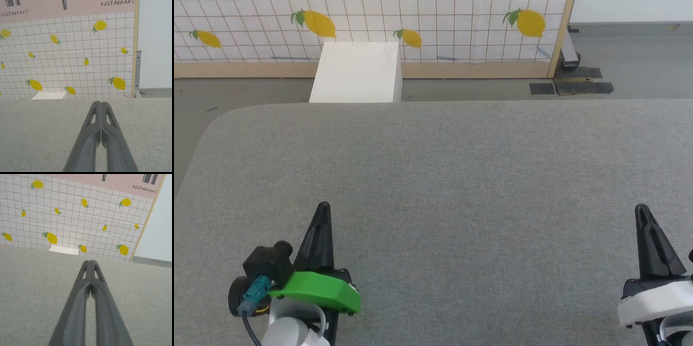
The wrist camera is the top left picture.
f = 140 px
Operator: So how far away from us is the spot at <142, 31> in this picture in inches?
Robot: Depth: 36.7 in.
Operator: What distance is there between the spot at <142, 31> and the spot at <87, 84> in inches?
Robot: 19.8 in
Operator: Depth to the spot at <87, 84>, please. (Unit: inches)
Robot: That's 38.9 in.
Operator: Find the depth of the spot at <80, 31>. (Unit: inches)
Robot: I'd say 33.8 in.
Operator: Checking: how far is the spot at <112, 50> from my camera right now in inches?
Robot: Maybe 33.9 in.
